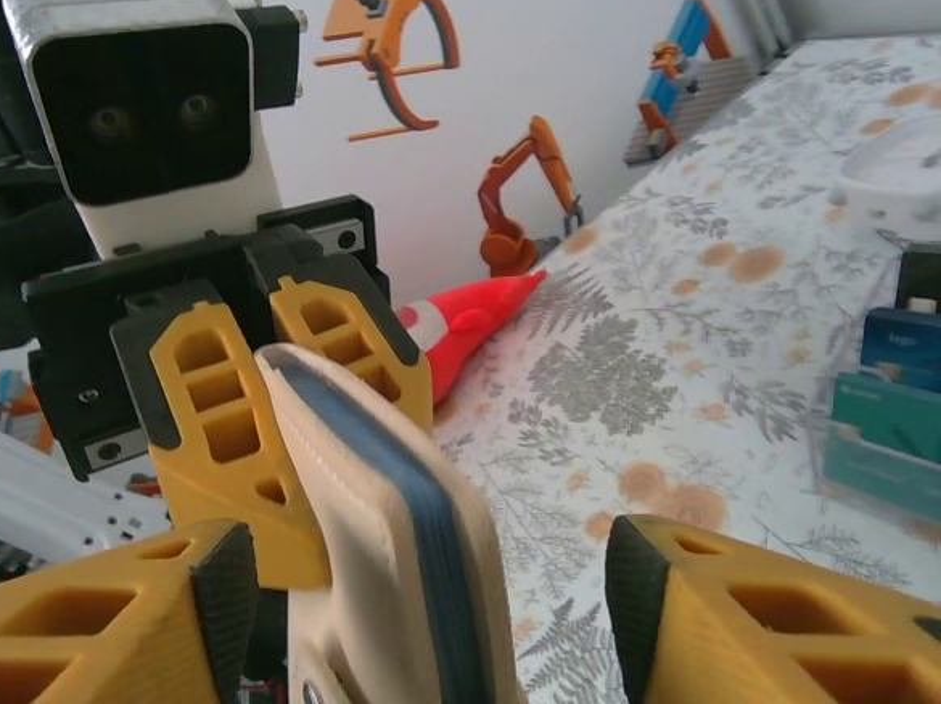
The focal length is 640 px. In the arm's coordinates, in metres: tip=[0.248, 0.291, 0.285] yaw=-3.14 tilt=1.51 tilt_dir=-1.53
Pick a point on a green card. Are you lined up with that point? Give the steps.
Green card: pixel (885, 417)
Where the gripper would land if lowered vertically: (431, 547)
Error right in the picture ≈ 0.109 m
Error up in the picture ≈ 0.176 m
Picture right, in the arm's axes = (cos(yaw), sin(yaw)) = (cos(-3.14), sin(-3.14)) = (-1.000, -0.002)
Picture up, in the arm's axes = (-sin(yaw), cos(yaw)) = (0.002, -1.000)
Move = error right × picture right + error up × picture up = 0.109 × (-1.000, -0.002) + 0.176 × (0.002, -1.000) = (-0.109, -0.176) m
New position = tip + move = (0.248, 0.291) + (-0.109, -0.176) = (0.139, 0.115) m
Distance to move = √((-0.109)² + (-0.176)²) = 0.207 m
Lined up (within 0.02 m)? 0.207 ≥ 0.02, so no
